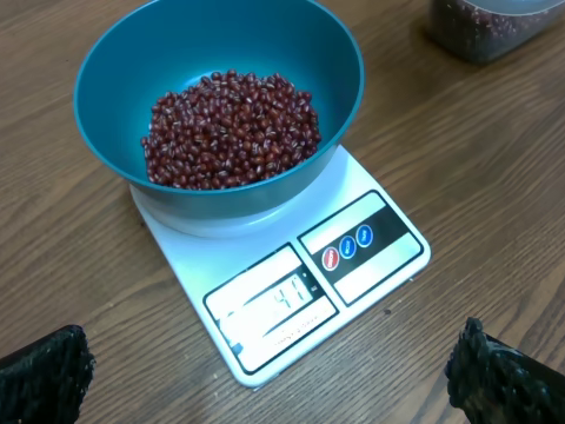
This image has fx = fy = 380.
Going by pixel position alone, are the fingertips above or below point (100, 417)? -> above
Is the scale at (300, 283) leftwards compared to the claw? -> no
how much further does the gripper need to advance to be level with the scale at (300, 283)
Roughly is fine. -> about 13 cm
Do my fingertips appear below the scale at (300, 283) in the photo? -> yes
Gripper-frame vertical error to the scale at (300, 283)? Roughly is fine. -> down 8 cm
